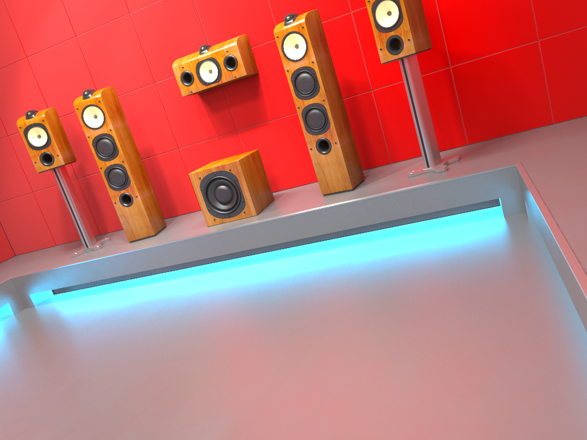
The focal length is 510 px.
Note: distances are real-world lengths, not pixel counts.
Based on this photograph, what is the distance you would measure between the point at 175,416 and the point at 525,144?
7.45 ft

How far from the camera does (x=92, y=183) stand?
164 inches

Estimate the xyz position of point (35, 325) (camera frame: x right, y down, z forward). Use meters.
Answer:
(-1.64, 0.67, 3.23)

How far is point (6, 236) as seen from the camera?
15.1ft

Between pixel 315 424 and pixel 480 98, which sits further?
pixel 480 98

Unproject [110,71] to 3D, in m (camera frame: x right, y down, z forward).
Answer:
(-1.36, -1.10, 3.79)

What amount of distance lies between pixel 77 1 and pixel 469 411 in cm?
375

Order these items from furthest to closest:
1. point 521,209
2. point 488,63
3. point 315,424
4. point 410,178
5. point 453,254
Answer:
point 488,63
point 410,178
point 521,209
point 453,254
point 315,424

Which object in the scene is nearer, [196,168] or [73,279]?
[73,279]

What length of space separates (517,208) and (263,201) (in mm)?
1506

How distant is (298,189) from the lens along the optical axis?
3531 millimetres

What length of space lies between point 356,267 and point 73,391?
137 cm

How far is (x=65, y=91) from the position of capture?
395 cm

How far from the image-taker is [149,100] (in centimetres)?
377

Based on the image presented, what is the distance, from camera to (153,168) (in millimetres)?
3946

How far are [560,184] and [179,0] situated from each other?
272 centimetres

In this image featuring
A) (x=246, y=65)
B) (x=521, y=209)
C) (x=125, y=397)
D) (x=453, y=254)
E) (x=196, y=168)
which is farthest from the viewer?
(x=196, y=168)

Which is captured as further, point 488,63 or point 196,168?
point 196,168

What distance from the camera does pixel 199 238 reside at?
10.2 ft

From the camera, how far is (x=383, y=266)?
7.91 feet

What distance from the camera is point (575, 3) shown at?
2842 mm

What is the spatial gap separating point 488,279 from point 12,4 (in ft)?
12.8

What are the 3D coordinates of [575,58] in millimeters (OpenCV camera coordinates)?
(1621, -932, 2925)
